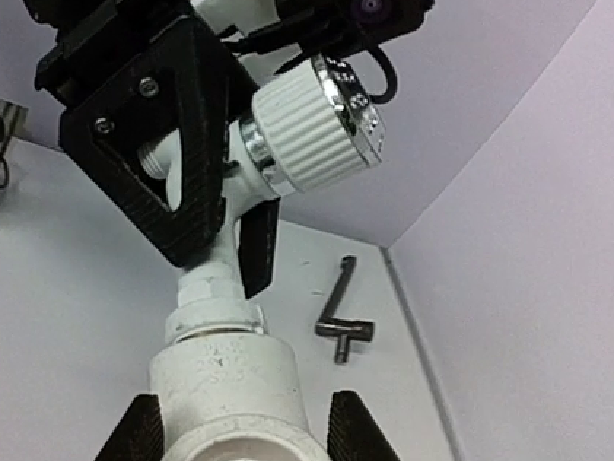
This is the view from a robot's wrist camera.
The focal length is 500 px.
If the camera moved only as far as the tap at <309, 139> is away, would it still fall short of the fitting at <236, 407>?
A) no B) yes
Answer: A
With view-space z negative in front of the camera, would the fitting at <236, 407> or the tap at <309, 139> have a z of greater magnitude? Select the fitting at <236, 407> or the tap at <309, 139>.
A) the fitting B) the tap
Answer: B
